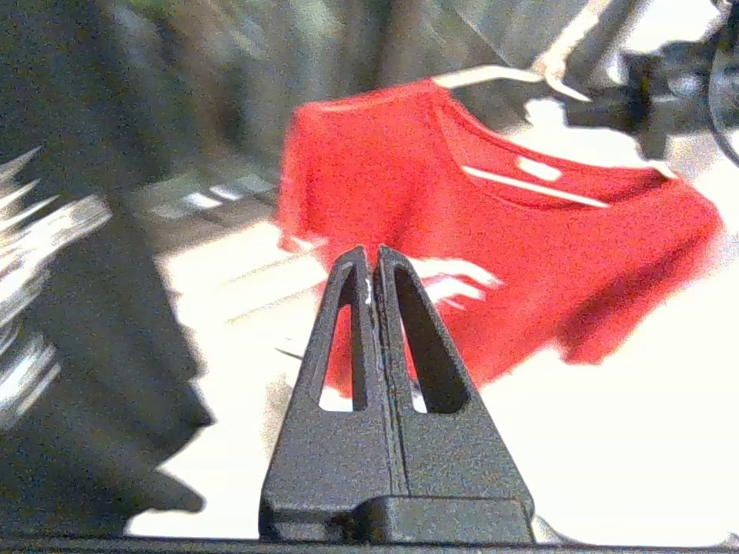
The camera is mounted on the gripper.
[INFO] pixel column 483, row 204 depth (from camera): 22.5 in
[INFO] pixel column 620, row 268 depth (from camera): 23.2 in
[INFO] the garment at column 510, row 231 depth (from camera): 22.8 in
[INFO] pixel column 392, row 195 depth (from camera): 23.8 in
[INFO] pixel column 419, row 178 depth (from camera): 22.6 in
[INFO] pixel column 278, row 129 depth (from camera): 42.8 in
